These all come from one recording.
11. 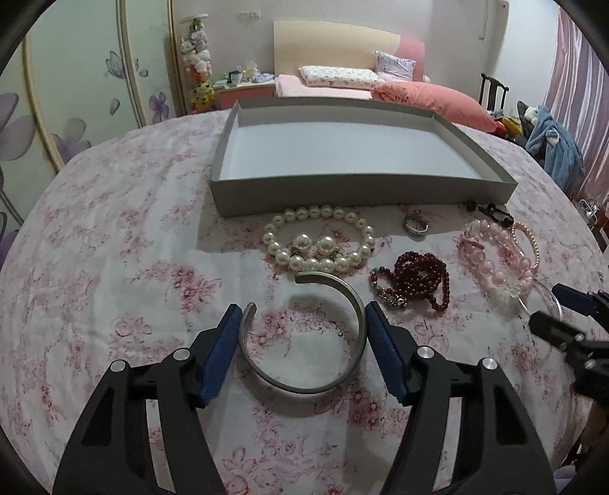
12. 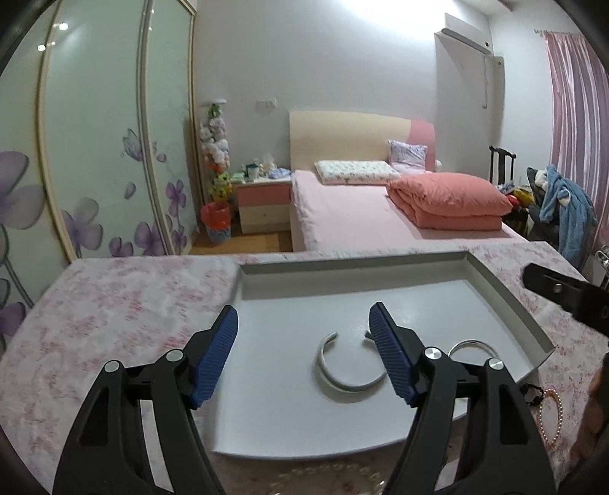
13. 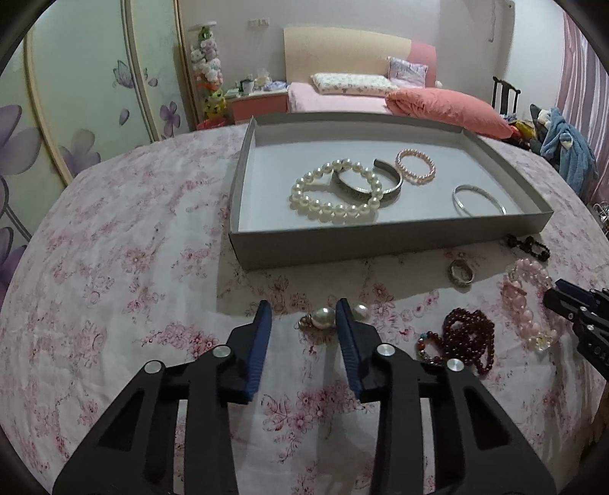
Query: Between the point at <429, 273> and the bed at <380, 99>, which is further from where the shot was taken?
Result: The bed at <380, 99>.
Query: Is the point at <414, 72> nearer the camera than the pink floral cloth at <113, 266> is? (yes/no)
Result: No.
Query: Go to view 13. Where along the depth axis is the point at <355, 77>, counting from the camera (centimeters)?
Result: 149.9 centimeters.
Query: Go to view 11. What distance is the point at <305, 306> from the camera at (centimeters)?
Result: 13.1 centimeters.
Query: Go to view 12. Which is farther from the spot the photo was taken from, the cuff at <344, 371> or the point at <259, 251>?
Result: The point at <259, 251>.
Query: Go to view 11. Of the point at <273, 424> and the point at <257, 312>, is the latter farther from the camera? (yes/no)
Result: Yes.
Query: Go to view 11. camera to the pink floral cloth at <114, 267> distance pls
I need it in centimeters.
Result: 13.9 centimeters.
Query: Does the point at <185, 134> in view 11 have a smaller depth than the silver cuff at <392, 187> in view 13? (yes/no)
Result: No.
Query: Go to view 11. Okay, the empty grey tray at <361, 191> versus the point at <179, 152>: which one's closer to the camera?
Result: The empty grey tray at <361, 191>.
